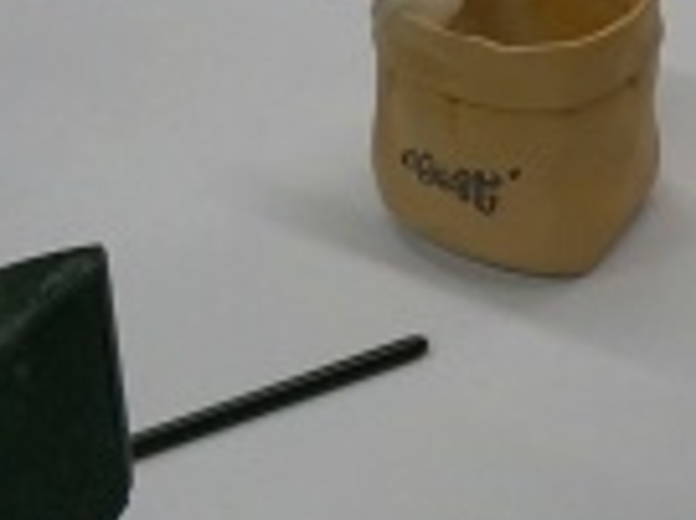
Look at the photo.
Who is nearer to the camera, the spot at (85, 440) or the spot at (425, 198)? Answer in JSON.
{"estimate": "spot at (85, 440)"}

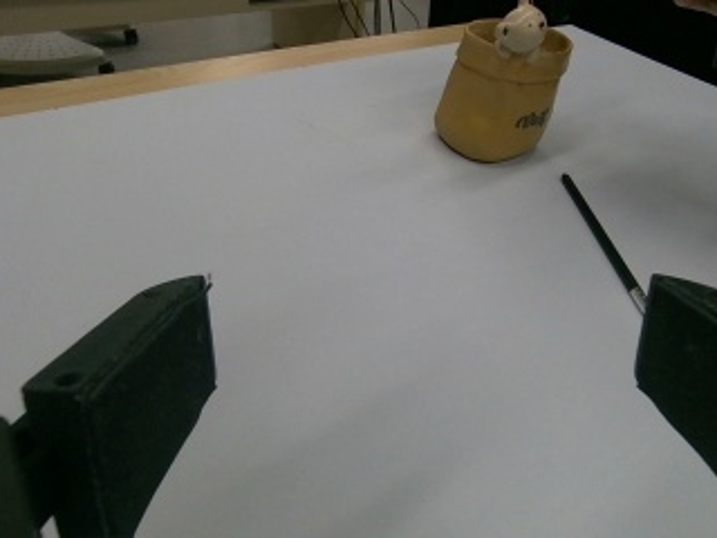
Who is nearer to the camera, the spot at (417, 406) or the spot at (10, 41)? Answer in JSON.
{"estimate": "spot at (417, 406)"}

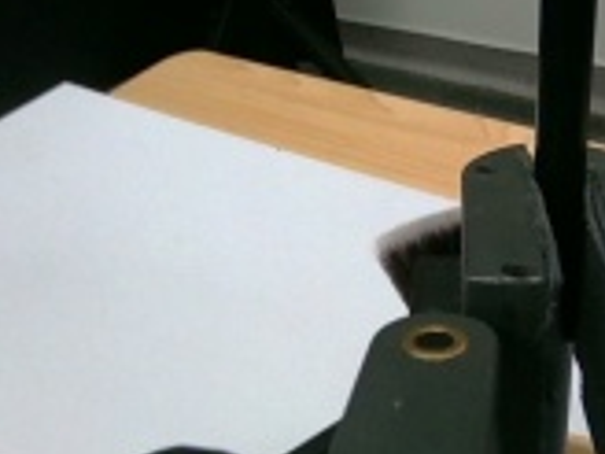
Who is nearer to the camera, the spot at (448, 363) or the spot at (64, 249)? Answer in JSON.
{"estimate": "spot at (448, 363)"}

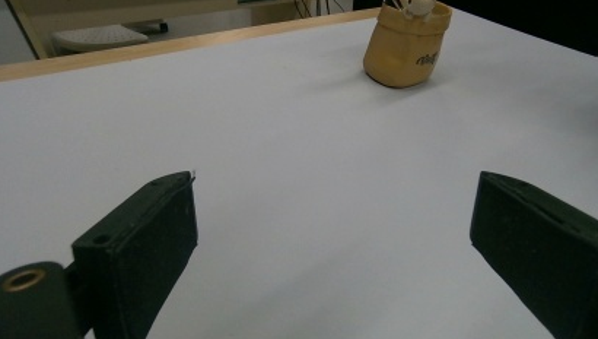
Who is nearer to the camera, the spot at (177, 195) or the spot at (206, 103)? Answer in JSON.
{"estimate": "spot at (177, 195)"}

